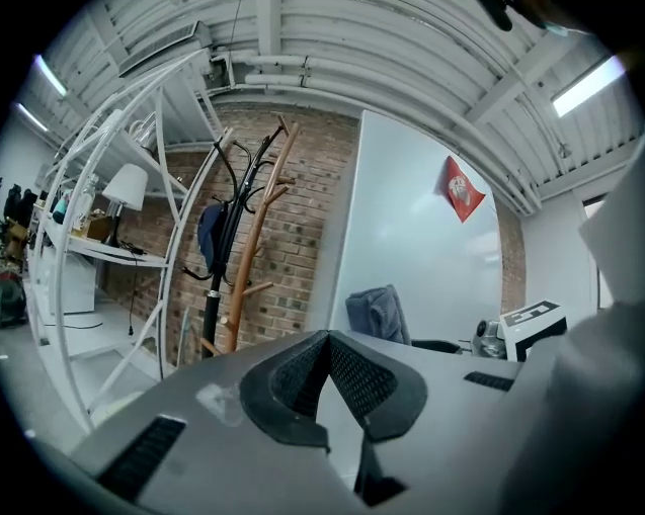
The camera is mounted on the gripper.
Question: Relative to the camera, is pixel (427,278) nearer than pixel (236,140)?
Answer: Yep

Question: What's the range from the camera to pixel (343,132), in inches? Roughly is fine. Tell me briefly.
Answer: The depth is 40 inches.

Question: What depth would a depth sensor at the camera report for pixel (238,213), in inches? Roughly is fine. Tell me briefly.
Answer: Close to 22 inches.

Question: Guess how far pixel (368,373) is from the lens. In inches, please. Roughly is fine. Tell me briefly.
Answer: 3 inches from the camera.

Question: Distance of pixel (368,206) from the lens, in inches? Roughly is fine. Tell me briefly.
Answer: Its depth is about 9 inches.

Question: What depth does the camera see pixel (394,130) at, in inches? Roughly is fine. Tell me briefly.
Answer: 11 inches or so.

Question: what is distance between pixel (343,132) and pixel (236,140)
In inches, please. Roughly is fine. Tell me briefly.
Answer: Close to 32 inches.

